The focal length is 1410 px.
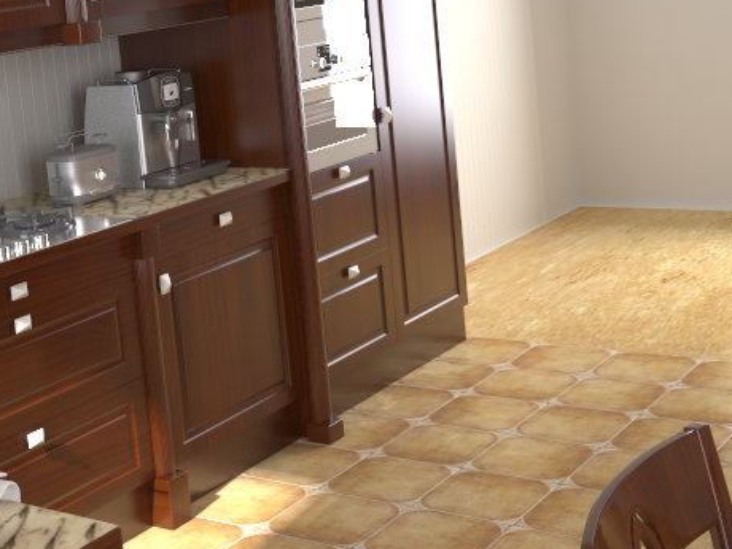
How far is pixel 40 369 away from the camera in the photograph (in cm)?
327

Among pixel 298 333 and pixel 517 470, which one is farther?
pixel 298 333

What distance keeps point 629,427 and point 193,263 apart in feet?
4.43

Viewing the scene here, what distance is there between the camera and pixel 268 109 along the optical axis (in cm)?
404

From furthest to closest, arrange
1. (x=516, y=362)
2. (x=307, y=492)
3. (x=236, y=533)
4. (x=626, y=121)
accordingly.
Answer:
(x=626, y=121) → (x=516, y=362) → (x=307, y=492) → (x=236, y=533)

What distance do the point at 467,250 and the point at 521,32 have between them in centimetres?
114

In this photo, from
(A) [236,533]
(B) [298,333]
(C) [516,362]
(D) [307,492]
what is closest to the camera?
(A) [236,533]

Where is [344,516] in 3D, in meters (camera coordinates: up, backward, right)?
(-0.61, -3.69, -0.06)

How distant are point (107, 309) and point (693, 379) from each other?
6.48 feet

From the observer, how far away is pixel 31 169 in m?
3.99

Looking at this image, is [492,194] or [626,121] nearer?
[492,194]

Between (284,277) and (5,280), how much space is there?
1.12 m

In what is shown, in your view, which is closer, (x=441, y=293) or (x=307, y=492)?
(x=307, y=492)

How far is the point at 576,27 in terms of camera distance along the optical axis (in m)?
7.14

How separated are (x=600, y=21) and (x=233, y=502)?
405cm

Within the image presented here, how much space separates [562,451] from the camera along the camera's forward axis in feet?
13.2

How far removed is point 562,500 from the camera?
3.71m

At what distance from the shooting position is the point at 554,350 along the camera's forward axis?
4.94 meters

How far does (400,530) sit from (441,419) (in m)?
0.80

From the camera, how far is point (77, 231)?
3356mm

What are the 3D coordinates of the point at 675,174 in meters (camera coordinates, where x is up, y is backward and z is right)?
(0.50, -7.09, 1.50)

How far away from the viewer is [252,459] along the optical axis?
13.3 feet

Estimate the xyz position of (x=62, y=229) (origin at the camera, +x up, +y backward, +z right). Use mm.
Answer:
(104, -3390, -737)
